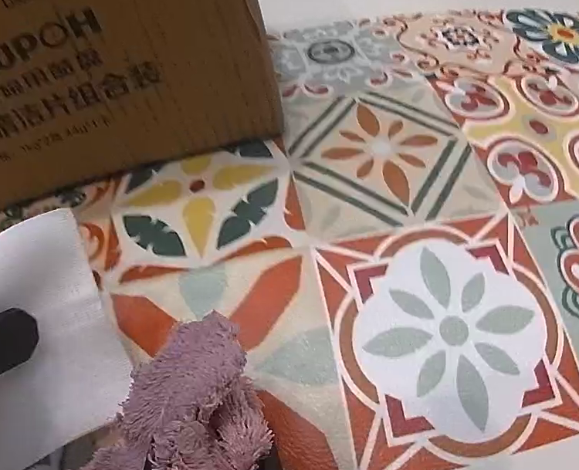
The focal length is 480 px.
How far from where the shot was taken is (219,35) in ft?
0.621

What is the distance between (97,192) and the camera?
241 mm

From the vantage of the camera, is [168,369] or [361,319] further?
[361,319]

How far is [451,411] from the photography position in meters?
0.147

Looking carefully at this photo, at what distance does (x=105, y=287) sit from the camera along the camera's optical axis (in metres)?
0.198

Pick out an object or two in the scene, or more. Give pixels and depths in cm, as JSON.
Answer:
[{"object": "purple towel", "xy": [196, 377], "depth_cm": 11.4}, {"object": "brown cardboard box", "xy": [65, 45], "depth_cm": 17.7}, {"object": "white cloth", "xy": [42, 285], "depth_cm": 14.5}, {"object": "mat", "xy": [451, 331], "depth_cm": 16.5}]

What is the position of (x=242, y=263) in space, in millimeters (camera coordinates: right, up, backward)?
(-20, -12, -196)

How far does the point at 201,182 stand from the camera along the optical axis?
0.231 metres

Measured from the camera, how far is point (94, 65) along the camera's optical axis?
0.188 m

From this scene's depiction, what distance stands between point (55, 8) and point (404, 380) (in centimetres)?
19.5

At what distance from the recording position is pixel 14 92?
0.188m

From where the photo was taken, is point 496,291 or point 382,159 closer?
point 496,291

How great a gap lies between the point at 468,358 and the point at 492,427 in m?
0.027

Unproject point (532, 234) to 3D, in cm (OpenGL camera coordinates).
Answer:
(10.5, 0.4, -18.7)

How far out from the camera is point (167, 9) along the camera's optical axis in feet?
0.574

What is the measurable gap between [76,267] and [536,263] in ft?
0.586

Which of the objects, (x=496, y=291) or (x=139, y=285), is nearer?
(x=496, y=291)

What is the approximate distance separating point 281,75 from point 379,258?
0.147m
